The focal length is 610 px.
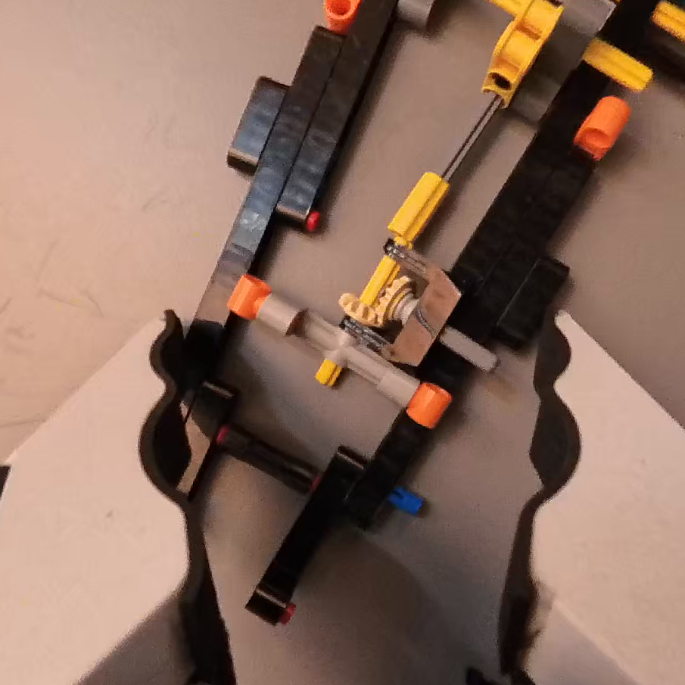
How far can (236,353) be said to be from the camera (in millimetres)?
155

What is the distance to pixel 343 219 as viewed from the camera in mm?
155

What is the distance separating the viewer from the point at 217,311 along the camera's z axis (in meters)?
0.151

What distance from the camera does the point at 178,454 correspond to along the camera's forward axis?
0.344ft

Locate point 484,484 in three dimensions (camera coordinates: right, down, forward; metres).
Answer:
(0.036, 0.036, 0.150)

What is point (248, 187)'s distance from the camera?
0.157 metres

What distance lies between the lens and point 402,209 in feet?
0.472

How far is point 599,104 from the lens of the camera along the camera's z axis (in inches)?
5.33

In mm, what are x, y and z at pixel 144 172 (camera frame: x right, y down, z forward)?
(-50, -43, 159)

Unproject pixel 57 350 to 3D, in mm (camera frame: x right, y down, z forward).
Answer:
(-73, 2, 159)

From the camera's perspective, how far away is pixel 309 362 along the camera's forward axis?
0.506 ft

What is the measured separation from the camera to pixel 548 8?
0.128m
